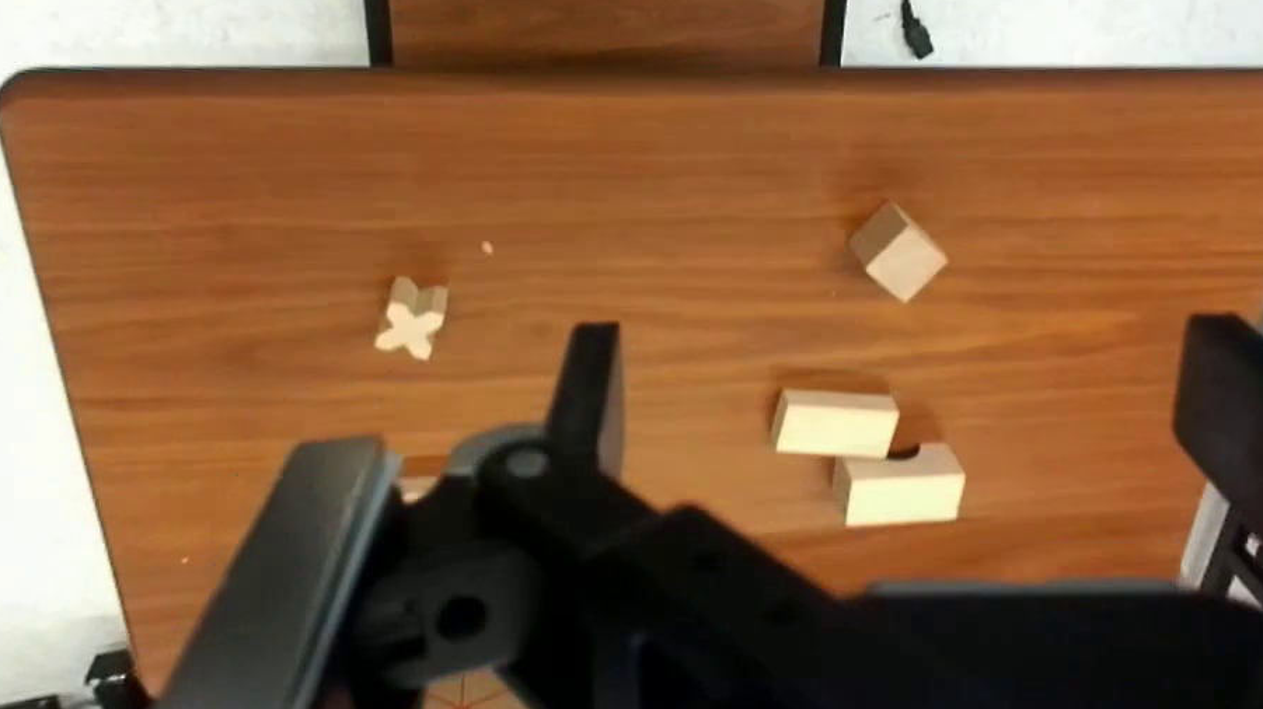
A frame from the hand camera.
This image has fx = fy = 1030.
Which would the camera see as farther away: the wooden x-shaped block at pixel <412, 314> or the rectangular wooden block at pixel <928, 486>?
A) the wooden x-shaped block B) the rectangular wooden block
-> B) the rectangular wooden block
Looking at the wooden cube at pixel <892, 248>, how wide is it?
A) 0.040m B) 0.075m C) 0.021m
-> A) 0.040m
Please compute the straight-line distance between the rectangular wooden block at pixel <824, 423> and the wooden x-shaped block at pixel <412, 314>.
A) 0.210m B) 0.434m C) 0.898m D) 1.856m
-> A) 0.210m
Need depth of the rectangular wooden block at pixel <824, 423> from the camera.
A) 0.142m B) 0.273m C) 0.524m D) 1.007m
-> C) 0.524m
